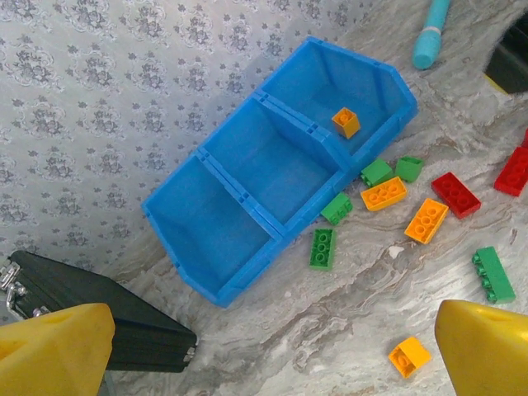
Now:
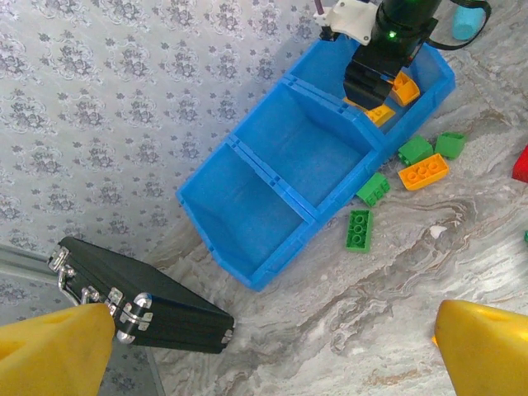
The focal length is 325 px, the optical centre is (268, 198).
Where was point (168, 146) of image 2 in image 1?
[133, 157]
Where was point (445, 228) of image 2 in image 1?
[402, 249]
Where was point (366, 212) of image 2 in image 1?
[330, 231]
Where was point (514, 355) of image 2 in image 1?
on the gripper
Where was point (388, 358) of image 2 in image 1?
[348, 375]
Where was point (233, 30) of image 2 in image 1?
[203, 44]
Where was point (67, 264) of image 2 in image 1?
[17, 281]
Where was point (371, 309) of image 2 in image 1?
[332, 327]
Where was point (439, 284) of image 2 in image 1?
[396, 302]
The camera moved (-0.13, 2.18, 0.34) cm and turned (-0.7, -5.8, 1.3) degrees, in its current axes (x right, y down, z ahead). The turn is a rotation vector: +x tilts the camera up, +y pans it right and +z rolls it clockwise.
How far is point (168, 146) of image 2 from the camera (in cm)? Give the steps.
Same point in image 1: (133, 157)
Lens distortion: small
Corrected for the turn = (133, 157) rotated by (0.7, 5.8, -1.3) degrees = (169, 157)
Disparity in y = 157 - 146 = 11 px
Pixels from centre = 157 - 198 = -41 px
Depth = (focal length * move down - pixels from centre * move ahead) / disparity = (325 * 2.18 - (-41) * 0.34) / 11 = (708.5 - (-13.94)) / 11 = 722.44 / 11 = 65.7 cm
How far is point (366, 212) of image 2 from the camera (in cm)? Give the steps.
Same point in image 1: (330, 231)
Lens distortion: small
Corrected for the turn = (330, 231) rotated by (0.7, 5.8, -1.3) degrees = (366, 226)
Disparity in y = 226 - 212 = 14 px
Pixels from centre = 226 - 198 = 28 px
Depth = (focal length * move down - pixels from centre * move ahead) / disparity = (325 * 2.18 - 28 * 0.34) / 14 = (708.5 - 9.52) / 14 = 698.98 / 14 = 49.9 cm
